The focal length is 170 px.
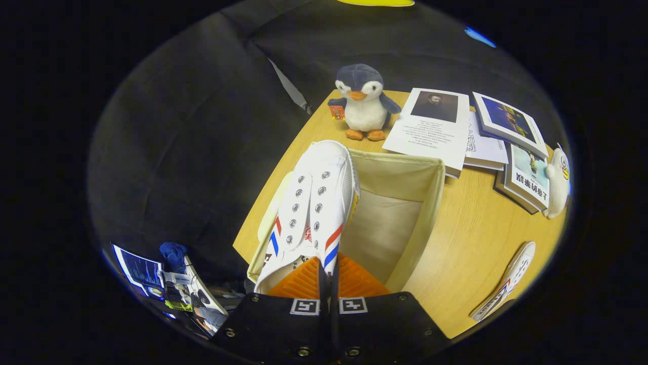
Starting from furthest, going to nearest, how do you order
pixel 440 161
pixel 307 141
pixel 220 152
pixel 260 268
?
pixel 220 152 > pixel 307 141 > pixel 260 268 > pixel 440 161

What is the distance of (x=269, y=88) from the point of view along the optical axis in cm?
71.1

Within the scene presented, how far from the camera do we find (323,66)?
569 mm

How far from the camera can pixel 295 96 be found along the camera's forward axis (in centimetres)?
87.4

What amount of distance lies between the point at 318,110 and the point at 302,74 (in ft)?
1.177

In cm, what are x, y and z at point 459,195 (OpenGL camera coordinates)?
(27.6, -1.6, -27.5)

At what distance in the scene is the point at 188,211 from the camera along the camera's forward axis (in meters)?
0.620

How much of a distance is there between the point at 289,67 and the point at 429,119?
80.1 centimetres

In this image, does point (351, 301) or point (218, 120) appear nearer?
point (351, 301)

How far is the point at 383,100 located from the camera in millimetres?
317

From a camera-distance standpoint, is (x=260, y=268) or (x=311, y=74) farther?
(x=311, y=74)

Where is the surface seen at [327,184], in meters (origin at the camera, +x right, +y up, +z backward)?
(-0.001, 0.005, -0.144)

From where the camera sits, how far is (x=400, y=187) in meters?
0.278

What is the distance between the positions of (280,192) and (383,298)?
0.460 m

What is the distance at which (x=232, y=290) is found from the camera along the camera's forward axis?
95.3 cm

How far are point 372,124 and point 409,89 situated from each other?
37.5cm

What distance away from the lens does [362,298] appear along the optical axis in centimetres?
6.7
